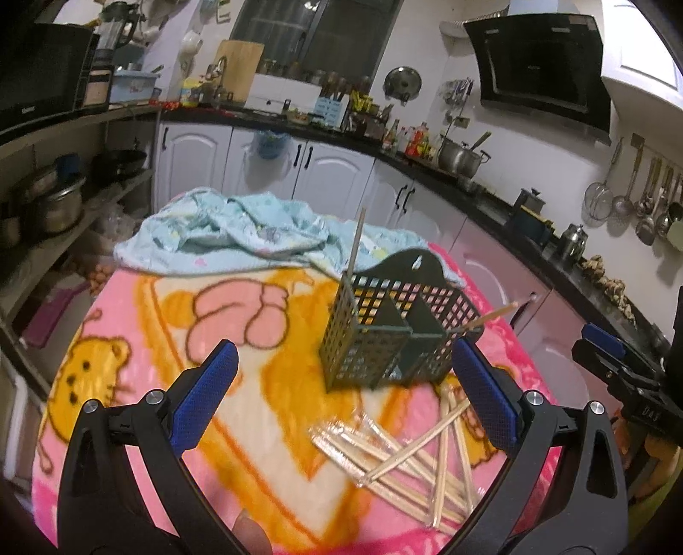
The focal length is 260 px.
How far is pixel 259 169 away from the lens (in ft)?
4.280

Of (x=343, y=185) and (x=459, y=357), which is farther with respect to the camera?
(x=343, y=185)

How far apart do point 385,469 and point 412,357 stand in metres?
0.138

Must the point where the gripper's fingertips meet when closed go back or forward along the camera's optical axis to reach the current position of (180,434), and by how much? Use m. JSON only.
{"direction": "back", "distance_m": 0.076}

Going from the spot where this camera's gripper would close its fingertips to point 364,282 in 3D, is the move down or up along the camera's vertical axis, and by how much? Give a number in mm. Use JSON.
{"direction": "up", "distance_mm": 22}

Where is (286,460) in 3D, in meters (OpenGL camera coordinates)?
(-0.052, -0.179, -0.199)

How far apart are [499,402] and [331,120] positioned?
78.15 inches

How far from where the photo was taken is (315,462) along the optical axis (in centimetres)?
20.7

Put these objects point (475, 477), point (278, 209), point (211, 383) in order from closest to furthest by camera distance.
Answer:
point (211, 383), point (475, 477), point (278, 209)

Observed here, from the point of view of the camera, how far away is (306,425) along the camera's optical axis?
24.0 cm

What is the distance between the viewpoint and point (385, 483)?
0.652ft

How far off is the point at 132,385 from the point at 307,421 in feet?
0.643

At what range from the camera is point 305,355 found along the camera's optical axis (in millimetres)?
318

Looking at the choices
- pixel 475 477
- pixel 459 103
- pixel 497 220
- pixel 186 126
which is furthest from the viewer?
pixel 459 103

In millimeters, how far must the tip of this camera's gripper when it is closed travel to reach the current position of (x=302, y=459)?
168

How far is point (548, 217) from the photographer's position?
3.060 ft

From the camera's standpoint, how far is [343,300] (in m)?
0.268

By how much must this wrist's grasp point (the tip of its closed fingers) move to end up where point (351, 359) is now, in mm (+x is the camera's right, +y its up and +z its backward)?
(11, -56, -132)

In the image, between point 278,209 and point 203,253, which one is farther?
point 278,209

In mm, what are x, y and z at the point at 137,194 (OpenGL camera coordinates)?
(-1097, 415, -1060)

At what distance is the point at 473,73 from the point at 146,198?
2306mm

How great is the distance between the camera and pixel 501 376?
75 mm

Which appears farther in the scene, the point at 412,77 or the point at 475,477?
the point at 412,77

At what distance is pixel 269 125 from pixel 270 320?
1197mm

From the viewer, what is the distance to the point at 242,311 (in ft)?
1.132

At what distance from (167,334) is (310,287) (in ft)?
0.790

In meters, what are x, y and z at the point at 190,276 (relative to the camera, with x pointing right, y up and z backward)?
(-0.235, -0.007, -0.363)
